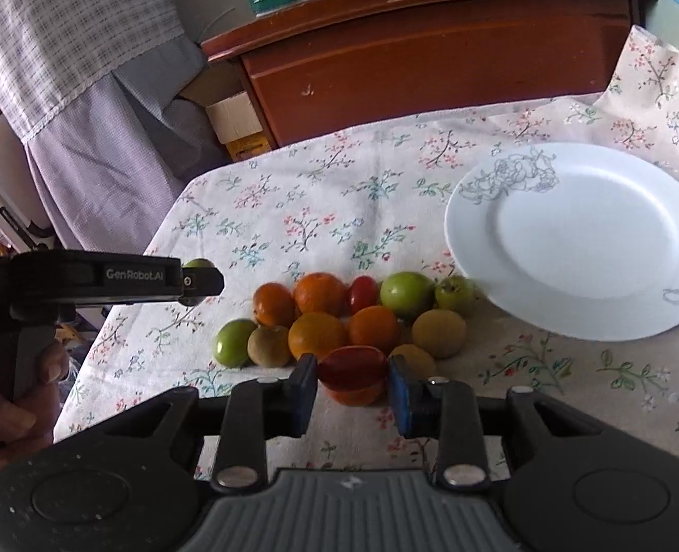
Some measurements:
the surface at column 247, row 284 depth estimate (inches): 12.1
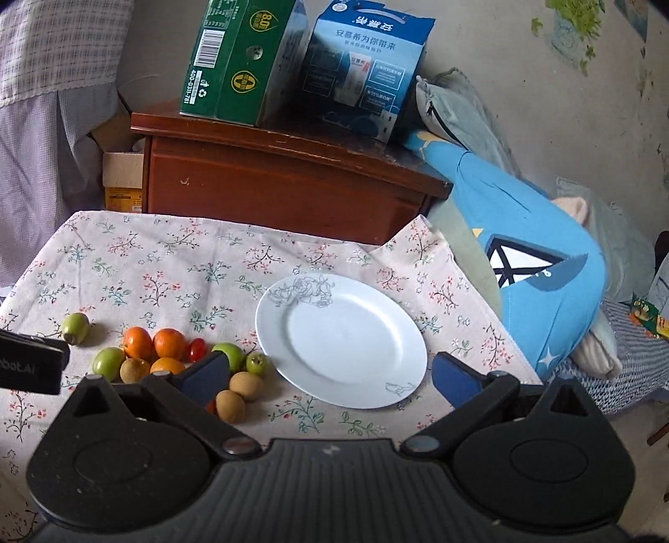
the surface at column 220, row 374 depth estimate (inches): 4.6
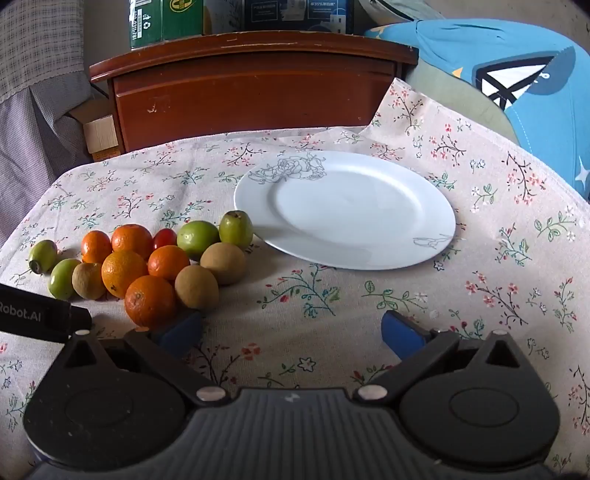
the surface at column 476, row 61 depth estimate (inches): 7.9
